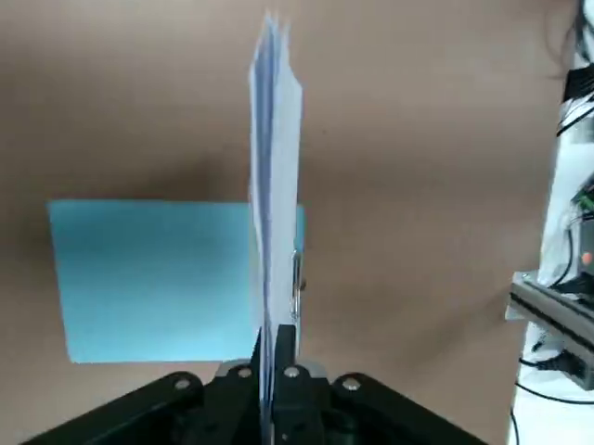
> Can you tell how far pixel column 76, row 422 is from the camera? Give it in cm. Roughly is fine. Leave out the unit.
9
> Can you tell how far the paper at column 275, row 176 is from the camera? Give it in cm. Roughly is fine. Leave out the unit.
12
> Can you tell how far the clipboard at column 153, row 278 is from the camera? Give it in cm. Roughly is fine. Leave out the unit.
46
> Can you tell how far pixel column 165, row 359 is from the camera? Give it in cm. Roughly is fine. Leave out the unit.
49
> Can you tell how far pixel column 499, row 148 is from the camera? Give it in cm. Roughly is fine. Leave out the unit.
47
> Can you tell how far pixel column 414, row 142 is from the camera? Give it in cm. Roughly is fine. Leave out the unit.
46
